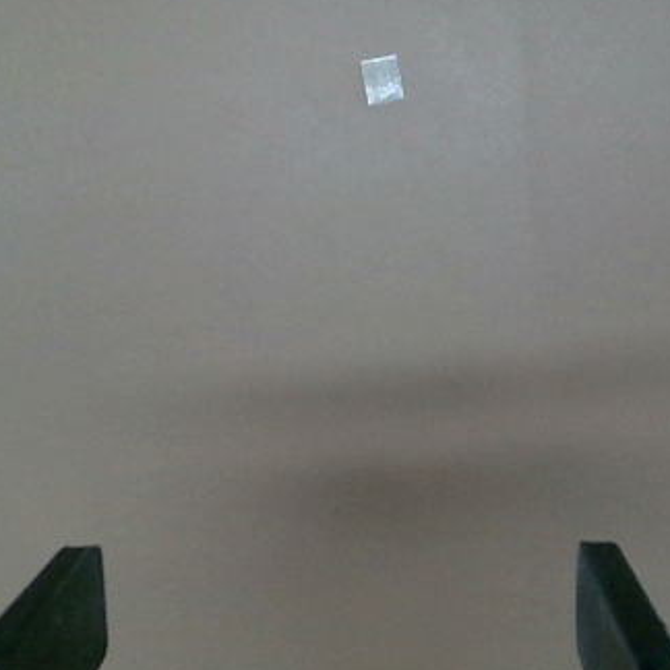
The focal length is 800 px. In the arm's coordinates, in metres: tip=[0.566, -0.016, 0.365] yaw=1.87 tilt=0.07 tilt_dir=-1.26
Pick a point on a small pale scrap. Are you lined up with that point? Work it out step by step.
Small pale scrap: pixel (385, 81)
Spot straight below the gripper: (413, 302)
Gap right in the image ≈ -0.015 m
Gap up in the image ≈ 0.146 m
Image right, in the arm's axes = (cos(yaw), sin(yaw)) = (cos(1.87), sin(1.87)) = (-0.295, 0.956)
Image up, in the arm's axes = (-sin(yaw), cos(yaw)) = (-0.956, -0.295)
Move = gap right × image right + gap up × image up = -0.015 × (-0.295, 0.956) + 0.146 × (-0.956, -0.295) = (-0.135, -0.057) m
Goal = tip + move = (0.566, -0.016) + (-0.135, -0.057) = (0.431, -0.073) m
Length of the move = √((-0.135)² + (-0.057)²) = 0.147 m
Lined up (within 0.02 m)? 0.147 ≥ 0.02, so no
